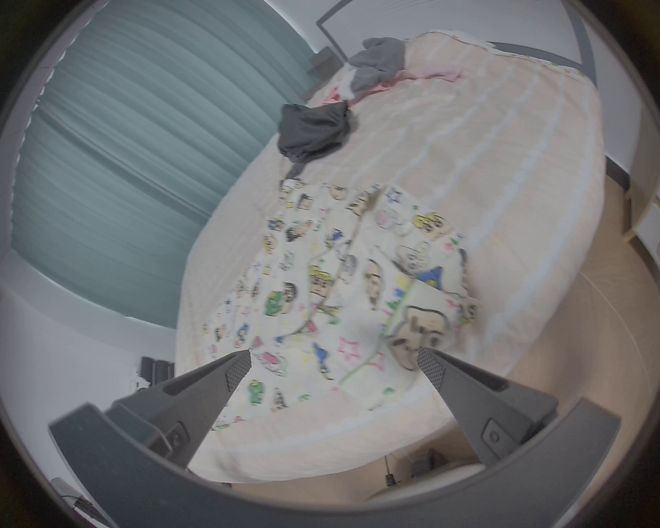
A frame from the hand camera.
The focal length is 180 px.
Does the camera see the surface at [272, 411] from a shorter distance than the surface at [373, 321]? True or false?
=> False.
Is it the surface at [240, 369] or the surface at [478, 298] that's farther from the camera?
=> surface at [478, 298]
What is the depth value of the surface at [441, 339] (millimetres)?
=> 132
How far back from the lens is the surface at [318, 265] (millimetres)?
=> 267
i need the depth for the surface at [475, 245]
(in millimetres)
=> 160
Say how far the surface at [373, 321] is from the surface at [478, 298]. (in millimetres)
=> 110
